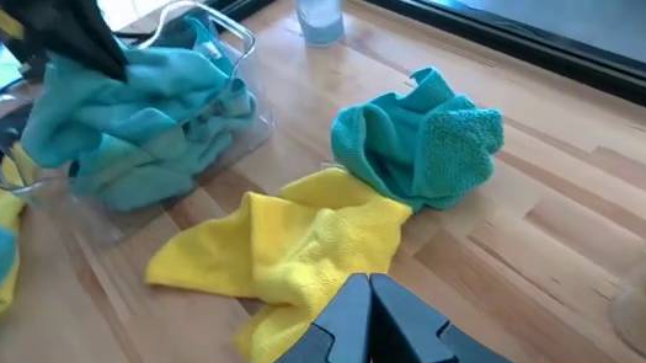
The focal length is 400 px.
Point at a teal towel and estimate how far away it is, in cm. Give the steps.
Position in the image: (416, 140)
Edge pixels: (367, 104), (483, 181)
Span in pixels = √((483 - 367)² + (181 - 104)²) = 139 px
Actual span ≈ 11.7 cm
Distance from the camera = focal length · actual span / span in pixels = 400 · 11.7 / 139 = 33.7 cm
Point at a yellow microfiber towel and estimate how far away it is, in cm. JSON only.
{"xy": [276, 254], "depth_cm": 34.0}
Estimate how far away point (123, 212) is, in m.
0.429
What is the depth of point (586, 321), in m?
0.287
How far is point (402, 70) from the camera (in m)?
0.486
